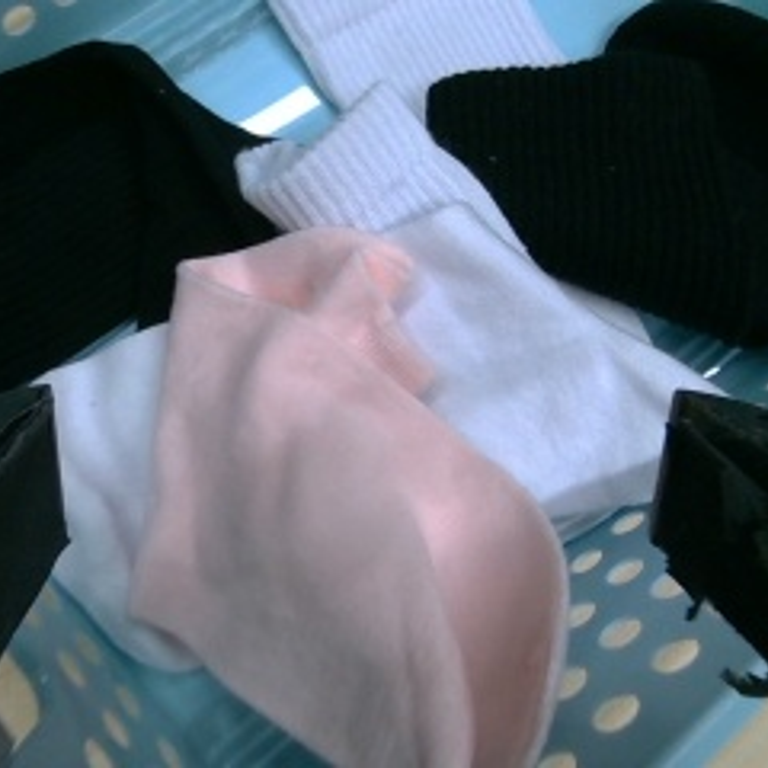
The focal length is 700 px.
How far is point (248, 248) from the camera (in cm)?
17.3
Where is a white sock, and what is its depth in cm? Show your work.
Location: (401, 43)
Opposite edges: (305, 59), (561, 59)
Size in pixels = 561 - 305 = 256 px
Actual size ≈ 7.8 cm
Depth = focal length · actual size / size in pixels = 700 · 7.8 / 256 = 21.3 cm
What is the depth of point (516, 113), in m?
0.172
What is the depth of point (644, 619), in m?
0.137
